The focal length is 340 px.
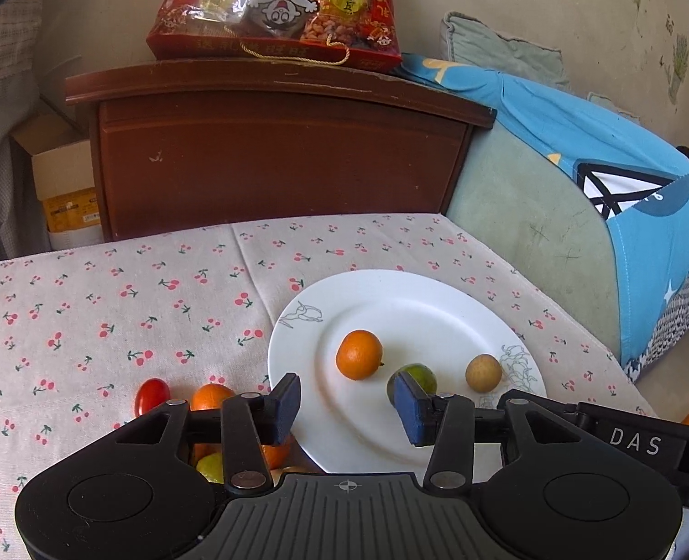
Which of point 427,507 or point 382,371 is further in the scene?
point 382,371

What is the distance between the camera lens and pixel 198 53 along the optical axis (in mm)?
399

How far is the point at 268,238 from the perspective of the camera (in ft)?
1.062

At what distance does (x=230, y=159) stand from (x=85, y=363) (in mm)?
234

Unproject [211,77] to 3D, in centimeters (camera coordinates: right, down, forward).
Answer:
(-11.8, -18.1, 24.8)

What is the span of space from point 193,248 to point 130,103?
0.517 feet

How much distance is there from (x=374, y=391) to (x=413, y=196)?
0.986 feet

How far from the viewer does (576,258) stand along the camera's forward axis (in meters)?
0.299

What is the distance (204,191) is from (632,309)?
0.445 metres

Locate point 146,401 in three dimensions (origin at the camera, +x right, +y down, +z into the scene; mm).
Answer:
(-109, 65, 156)

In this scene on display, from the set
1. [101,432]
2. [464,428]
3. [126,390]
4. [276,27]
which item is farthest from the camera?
[276,27]

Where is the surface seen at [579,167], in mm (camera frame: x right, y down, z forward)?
(242, -120, 278)

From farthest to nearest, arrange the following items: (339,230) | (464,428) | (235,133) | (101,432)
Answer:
(339,230) → (235,133) → (101,432) → (464,428)

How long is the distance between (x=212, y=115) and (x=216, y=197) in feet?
0.293

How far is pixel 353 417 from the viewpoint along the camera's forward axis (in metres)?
0.187

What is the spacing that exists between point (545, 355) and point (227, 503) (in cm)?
29.8

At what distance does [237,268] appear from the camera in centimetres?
28.1

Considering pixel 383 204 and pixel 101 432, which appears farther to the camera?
pixel 383 204

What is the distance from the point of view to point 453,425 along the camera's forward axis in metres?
0.081

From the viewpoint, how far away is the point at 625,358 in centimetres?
25.8

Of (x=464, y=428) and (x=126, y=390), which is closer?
(x=464, y=428)

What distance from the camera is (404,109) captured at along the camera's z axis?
34.7 centimetres

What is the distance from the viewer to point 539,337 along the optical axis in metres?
0.287
